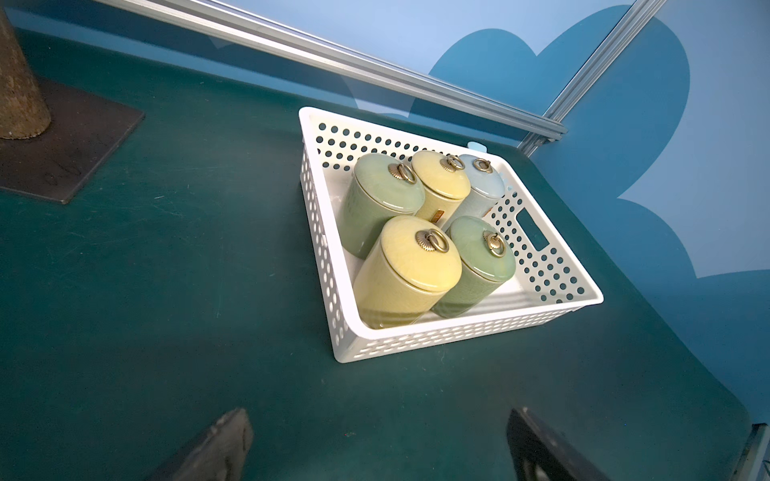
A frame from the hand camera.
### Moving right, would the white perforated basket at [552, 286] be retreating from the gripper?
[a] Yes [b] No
a

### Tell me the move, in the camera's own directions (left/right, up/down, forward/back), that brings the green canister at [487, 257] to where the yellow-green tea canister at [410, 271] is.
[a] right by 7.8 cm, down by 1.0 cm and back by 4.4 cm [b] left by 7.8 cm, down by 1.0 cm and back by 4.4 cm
b

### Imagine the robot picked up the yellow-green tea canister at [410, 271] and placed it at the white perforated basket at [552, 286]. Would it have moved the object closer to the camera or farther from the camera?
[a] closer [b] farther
b

